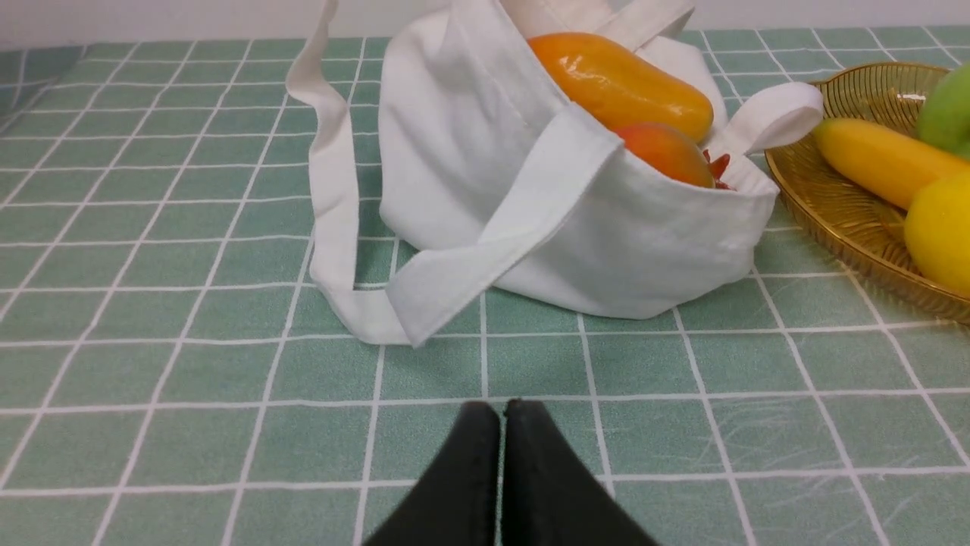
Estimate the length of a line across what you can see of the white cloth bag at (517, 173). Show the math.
Real size ≈ 22.2 cm
Endpoints: (309, 173), (763, 173)
Size in pixels = 763 - 309 = 454 px
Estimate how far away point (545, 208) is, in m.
0.233
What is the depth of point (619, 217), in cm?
27.2
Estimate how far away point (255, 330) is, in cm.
32.0
